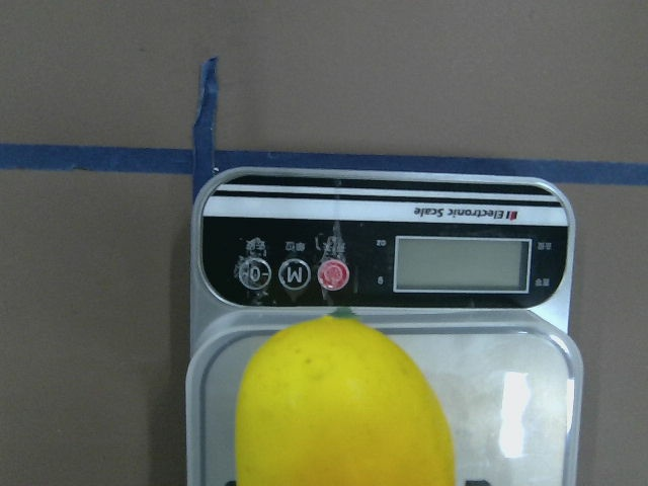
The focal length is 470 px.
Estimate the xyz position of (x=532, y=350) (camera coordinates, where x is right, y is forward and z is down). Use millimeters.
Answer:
(75, 170, 38)

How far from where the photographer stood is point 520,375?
170 mm

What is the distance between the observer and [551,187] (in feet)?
0.593

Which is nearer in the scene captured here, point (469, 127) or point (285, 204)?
point (285, 204)

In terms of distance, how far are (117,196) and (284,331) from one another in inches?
3.61

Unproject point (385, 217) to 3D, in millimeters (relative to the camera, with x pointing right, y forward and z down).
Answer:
(23, 174, -10)

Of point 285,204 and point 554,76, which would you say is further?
point 554,76

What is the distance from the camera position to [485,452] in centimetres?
17.0

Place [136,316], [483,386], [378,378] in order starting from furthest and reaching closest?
[136,316] > [483,386] > [378,378]

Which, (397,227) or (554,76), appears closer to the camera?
(397,227)

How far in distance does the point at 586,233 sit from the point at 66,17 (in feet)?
0.750

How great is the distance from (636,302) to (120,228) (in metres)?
0.224

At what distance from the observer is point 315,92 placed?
0.619 feet

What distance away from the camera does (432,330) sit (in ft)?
0.542

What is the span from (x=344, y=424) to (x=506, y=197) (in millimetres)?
108

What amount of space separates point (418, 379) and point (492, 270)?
0.208 feet

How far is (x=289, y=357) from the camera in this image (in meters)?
0.132

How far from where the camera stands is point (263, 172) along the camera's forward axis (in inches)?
6.65

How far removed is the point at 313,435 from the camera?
0.121 m

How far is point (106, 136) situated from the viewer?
0.598ft

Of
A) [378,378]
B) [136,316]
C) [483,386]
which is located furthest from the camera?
[136,316]

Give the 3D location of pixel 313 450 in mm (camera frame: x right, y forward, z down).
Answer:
(-3, 121, 53)

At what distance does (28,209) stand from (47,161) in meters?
0.020
